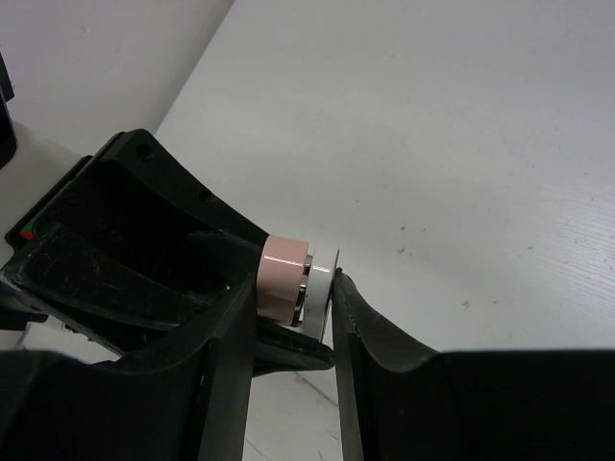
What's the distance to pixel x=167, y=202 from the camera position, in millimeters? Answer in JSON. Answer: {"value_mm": 164}
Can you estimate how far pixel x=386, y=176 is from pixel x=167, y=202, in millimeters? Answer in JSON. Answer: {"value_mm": 342}
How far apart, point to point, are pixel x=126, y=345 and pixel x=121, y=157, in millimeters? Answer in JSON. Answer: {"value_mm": 75}
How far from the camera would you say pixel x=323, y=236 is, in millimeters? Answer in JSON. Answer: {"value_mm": 480}
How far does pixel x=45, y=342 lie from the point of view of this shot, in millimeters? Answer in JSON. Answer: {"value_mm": 686}
